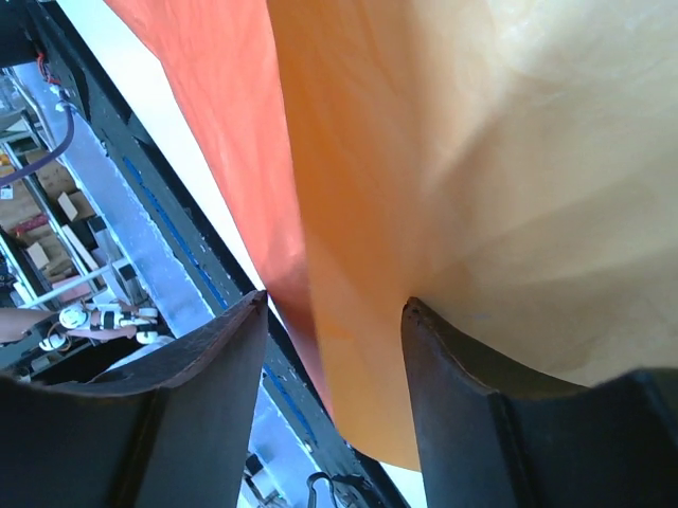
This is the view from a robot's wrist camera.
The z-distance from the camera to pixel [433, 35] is 3.5 inches.
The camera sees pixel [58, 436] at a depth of 1.8 inches.
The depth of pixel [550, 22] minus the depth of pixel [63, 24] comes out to -11.1 inches.
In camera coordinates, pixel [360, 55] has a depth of 4.2 inches.
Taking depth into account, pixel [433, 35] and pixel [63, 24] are 15.7 inches apart.
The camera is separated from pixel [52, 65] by 15.8 inches.
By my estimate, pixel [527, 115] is 3.2 inches from the camera.
